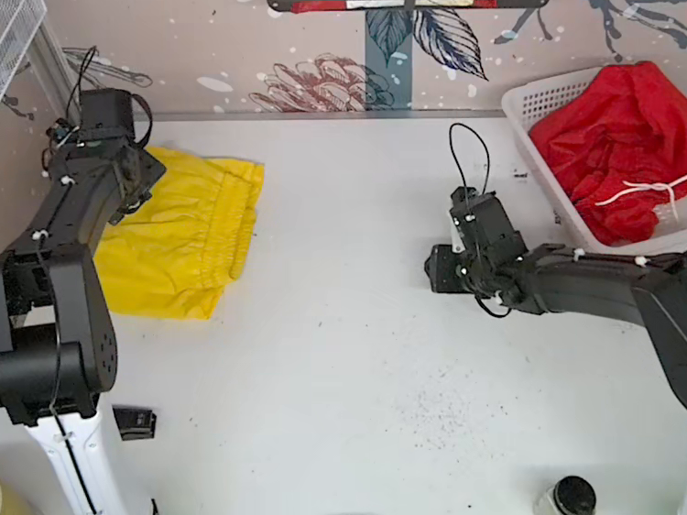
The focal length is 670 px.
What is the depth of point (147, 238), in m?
1.006
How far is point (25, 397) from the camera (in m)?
0.529
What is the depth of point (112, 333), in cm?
58.1
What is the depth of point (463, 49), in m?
1.206
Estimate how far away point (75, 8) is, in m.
1.107
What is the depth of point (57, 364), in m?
0.524
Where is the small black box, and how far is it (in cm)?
(138, 422), 84.3 cm
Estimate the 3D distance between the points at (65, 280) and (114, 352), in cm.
9.0
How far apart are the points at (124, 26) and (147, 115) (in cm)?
35.9
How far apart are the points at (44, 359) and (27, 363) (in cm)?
1.2
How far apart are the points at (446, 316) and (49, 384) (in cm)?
58.4
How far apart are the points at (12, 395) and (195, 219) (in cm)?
53.7
